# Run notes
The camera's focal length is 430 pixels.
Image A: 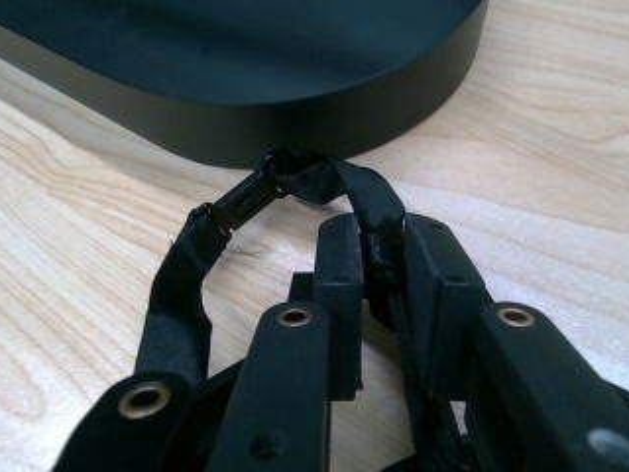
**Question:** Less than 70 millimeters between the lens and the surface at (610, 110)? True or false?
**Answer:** false

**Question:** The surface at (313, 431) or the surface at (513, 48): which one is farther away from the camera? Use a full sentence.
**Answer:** Depth comparison of the surface at (313, 431) and the surface at (513, 48): the farther is the surface at (513, 48).

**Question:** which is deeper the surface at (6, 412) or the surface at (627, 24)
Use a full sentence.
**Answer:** Depth comparison of the surface at (6, 412) and the surface at (627, 24): the farther is the surface at (627, 24).

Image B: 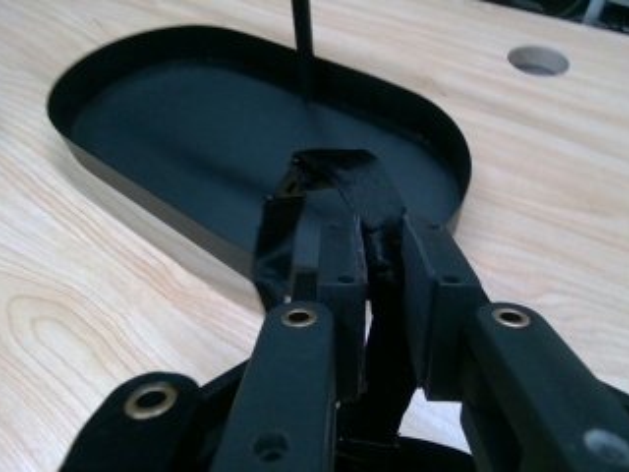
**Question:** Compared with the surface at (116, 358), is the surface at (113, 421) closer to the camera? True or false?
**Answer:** true

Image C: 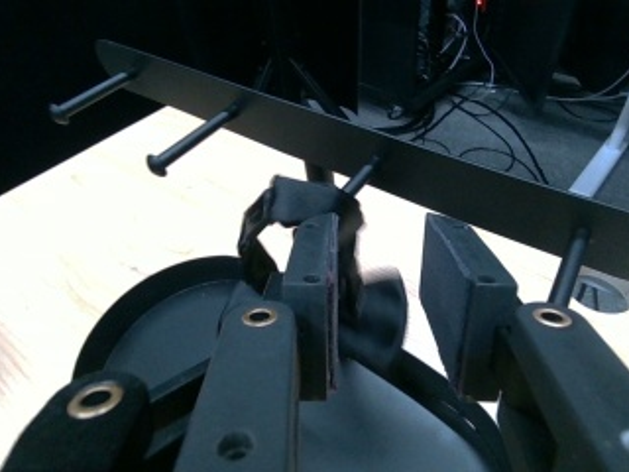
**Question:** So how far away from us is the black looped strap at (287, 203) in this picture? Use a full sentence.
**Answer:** Along the camera's viewing axis, the black looped strap at (287, 203) is 127 millimeters out.

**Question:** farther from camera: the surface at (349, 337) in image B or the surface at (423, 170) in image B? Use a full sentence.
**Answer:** Out of the surface at (349, 337) in image B and the surface at (423, 170) in image B, the one further from the camera is the surface at (423, 170) in image B.

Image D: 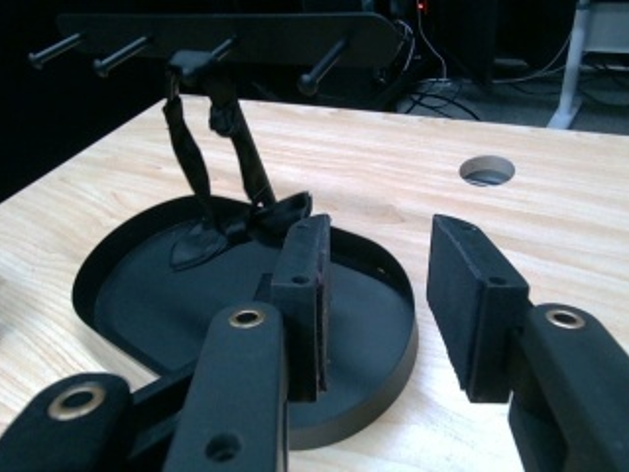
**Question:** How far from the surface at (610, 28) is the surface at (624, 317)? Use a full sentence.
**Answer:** Going straight from the surface at (624, 317) to the surface at (610, 28) covers 1431 millimeters.

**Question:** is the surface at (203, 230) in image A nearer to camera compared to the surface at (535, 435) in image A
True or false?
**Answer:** false

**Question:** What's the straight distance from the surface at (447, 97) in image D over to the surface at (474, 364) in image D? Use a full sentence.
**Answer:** The Euclidean distance from the surface at (447, 97) in image D to the surface at (474, 364) in image D measures 1851 millimeters.

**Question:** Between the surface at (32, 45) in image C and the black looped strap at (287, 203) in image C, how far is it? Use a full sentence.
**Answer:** The Euclidean distance from the black looped strap at (287, 203) in image C to the surface at (32, 45) in image C measures 870 millimeters.

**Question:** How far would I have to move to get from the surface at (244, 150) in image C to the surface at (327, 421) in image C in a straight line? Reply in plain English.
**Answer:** Straight-line distance, the surface at (244, 150) in image C to the surface at (327, 421) in image C: 323 millimeters.

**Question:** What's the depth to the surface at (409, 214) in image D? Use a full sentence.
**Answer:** The depth at the surface at (409, 214) in image D is 367 millimeters.

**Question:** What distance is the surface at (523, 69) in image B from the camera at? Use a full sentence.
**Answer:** The estimated depth of the surface at (523, 69) in image B from the camera is 347 millimeters.

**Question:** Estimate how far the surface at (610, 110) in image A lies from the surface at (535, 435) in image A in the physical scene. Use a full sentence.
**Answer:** Between the surface at (535, 435) in image A and the surface at (610, 110) in image A, the distance is 130 millimeters.

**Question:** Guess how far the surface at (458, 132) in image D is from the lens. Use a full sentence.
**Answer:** The surface at (458, 132) in image D sits 444 millimeters from the camera.

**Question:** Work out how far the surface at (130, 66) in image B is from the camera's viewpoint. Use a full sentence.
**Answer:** The z-distance from the camera to the surface at (130, 66) in image B is 356 millimeters.

